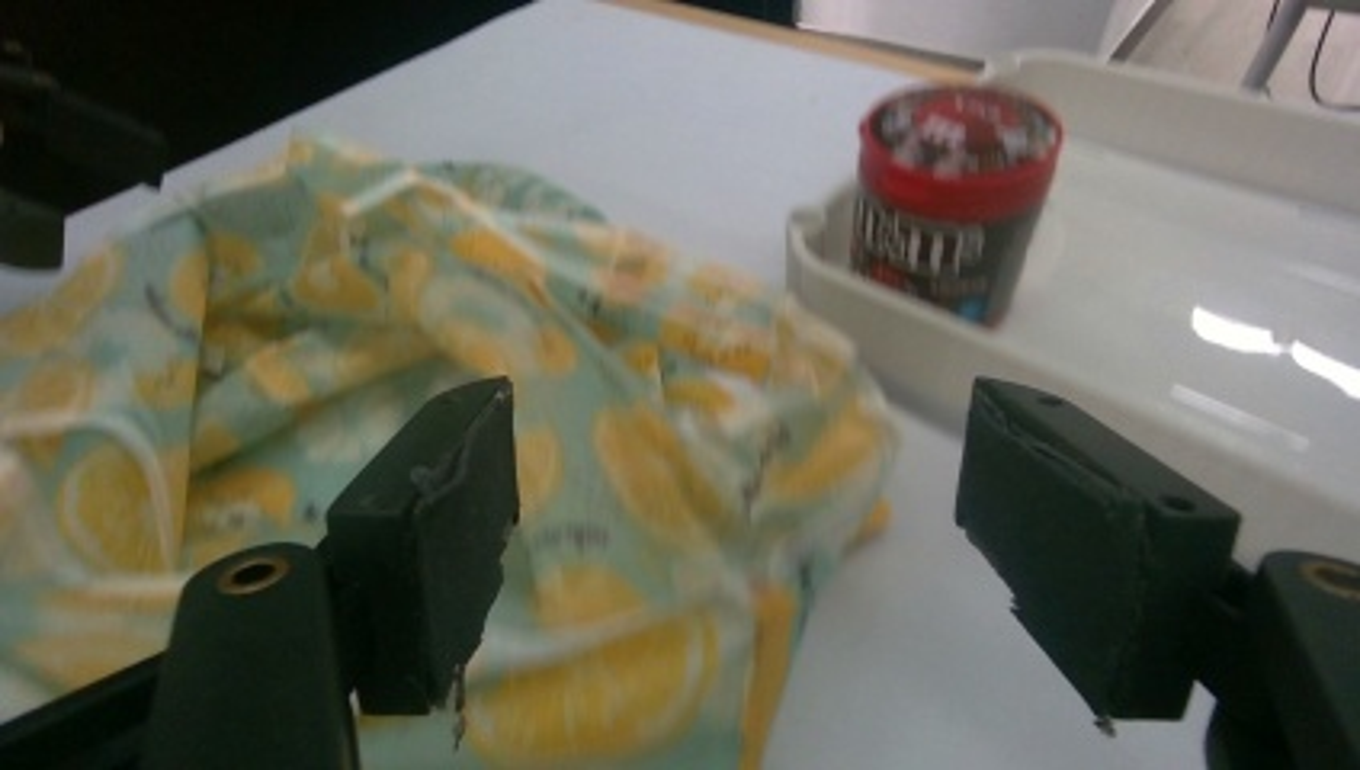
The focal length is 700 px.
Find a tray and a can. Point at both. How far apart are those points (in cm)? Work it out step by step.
Tray: pixel (1268, 178), depth ≈ 30.7 cm
Can: pixel (960, 200), depth ≈ 22.2 cm
Offset in the image plane ≈ 17.5 cm
Depth offset = 30.7 - 22.2 = 8.5 cm
Straight-line distance = sqrt(offset in the image plane^2 + depth offset^2) = sqrt(17.5^2 + 8.5^2) = 19.5 cm
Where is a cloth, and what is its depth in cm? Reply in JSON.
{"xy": [617, 473], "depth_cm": 18.9}
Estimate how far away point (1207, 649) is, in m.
0.066
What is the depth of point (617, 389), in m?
0.202
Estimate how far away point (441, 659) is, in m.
0.070
